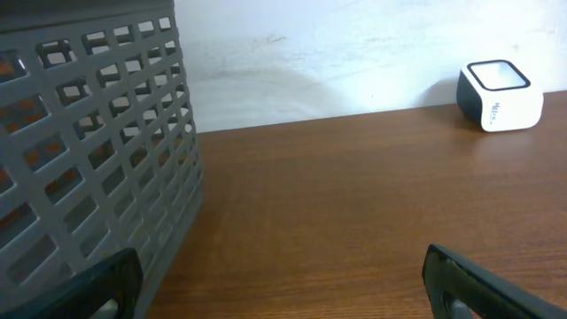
Q1. So how far away from us is point 328,190 in this picture?
A1. About 405 mm

Q2. How far is point 104,286 from me, looking through this camera?
A2. About 76 mm

Q3. At what distance from the camera does point 454,200 appear?
A3. About 353 mm

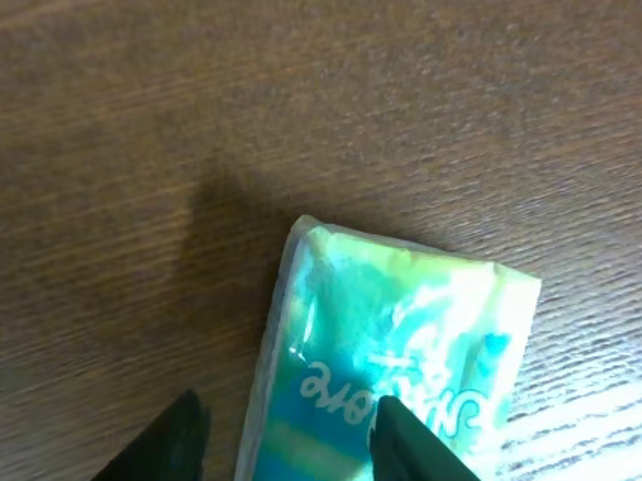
Q4. So how far away from us is point 492,72 in this picture?
A4. About 131 mm

Q5. How far is point 47,251 from me, looking through this camera?
A5. About 109 mm

Q6. At what distance from the camera does point 345,326 appear?
A6. About 100 mm

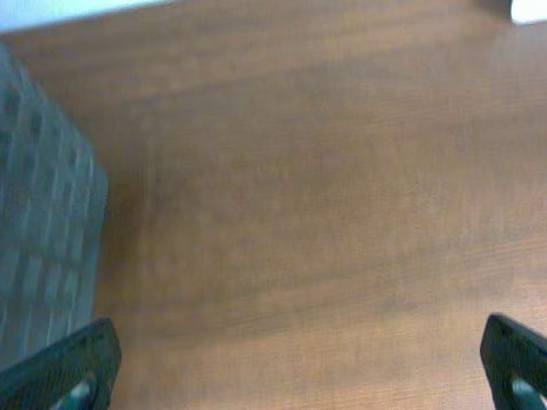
Q7. So how far away from us is point 86,293 in this picture?
A7. About 324 mm

Q8. How far is point 267,375 from me, looking through this camera?
A8. About 306 mm

Q9. At what distance from the camera does point 143,167 appear?
A9. About 398 mm

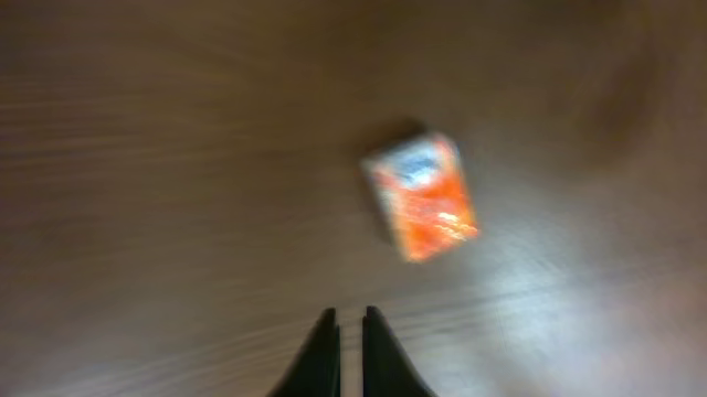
Q10. So how far away from us is point 392,204 in this picture?
A10. About 245 mm

Q11. How far is point 611,94 from me, looking through this camera?
A11. About 287 mm

Q12. At what distance from the camera does point 423,319 appear?
A12. About 293 mm

